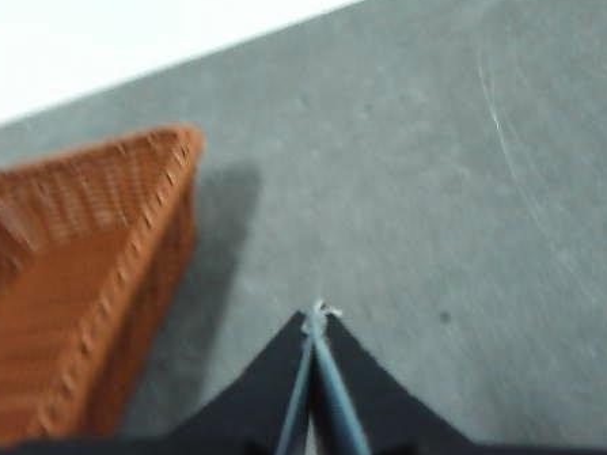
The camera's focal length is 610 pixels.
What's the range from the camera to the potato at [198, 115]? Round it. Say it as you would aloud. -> potato not found
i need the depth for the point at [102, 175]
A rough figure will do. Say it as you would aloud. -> four hundred thirty-three millimetres
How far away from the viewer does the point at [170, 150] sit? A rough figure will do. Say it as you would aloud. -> four hundred one millimetres
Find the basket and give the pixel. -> [38, 276]
